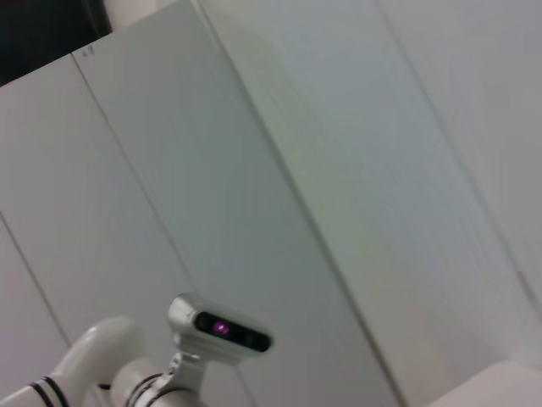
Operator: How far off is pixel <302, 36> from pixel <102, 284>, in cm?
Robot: That's roughly 90.6 cm.
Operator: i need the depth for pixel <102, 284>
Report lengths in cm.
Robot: I'd say 142.2 cm.
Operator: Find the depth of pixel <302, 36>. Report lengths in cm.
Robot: Looks like 88.8 cm.
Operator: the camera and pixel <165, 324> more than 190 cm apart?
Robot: No.
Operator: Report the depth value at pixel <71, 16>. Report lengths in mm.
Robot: I'd say 3343 mm.
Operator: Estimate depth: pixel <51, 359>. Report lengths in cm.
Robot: Maybe 140.9 cm.
